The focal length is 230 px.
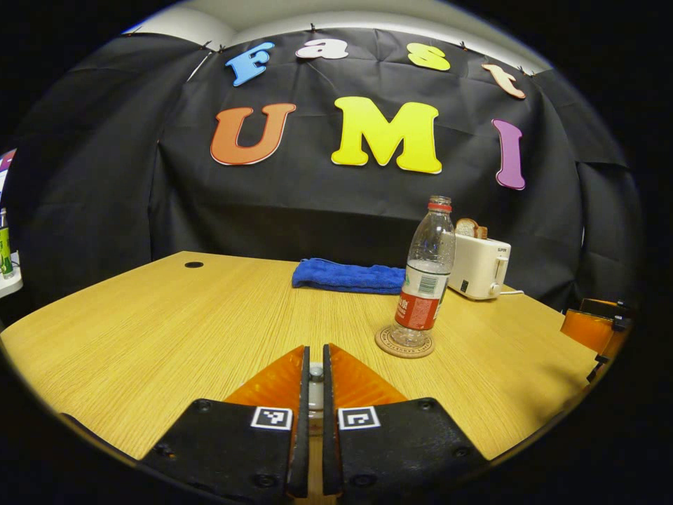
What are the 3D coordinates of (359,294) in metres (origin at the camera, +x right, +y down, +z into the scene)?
(0.051, 0.103, 0.473)

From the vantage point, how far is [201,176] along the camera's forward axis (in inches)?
24.98

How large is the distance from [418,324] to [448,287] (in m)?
0.35

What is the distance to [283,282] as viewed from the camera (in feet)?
1.64

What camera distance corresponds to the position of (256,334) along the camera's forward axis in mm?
268

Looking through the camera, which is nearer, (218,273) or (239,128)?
(218,273)

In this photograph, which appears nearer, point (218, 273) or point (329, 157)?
point (218, 273)

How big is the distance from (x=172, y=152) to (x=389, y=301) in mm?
935

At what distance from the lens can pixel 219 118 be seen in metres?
0.62

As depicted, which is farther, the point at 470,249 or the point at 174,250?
the point at 174,250

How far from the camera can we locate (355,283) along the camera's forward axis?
48.9 centimetres

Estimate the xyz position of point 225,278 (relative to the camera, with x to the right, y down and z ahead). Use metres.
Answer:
(-0.258, 0.067, 0.472)

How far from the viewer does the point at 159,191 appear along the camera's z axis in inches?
24.56

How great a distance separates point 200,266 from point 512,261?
39.17 inches

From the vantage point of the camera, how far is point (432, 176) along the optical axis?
0.60m

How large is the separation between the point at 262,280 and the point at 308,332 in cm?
23.8

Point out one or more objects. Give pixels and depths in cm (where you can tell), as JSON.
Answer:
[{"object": "coaster", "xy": [404, 342], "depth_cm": 27.1}, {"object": "lid knob", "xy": [315, 375]}]

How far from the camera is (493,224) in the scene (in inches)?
23.80
